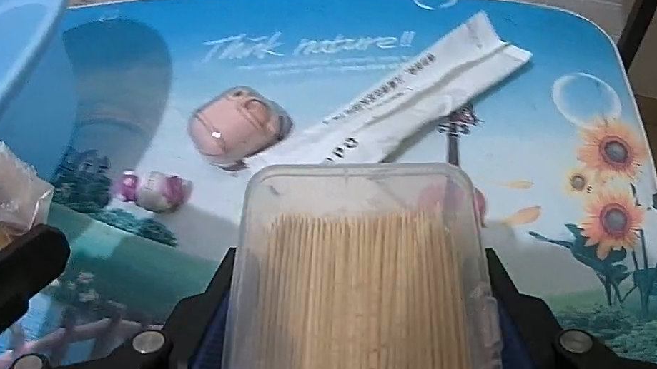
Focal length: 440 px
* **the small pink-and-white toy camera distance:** 215 mm
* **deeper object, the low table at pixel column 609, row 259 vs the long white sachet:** the long white sachet
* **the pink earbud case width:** 51 mm
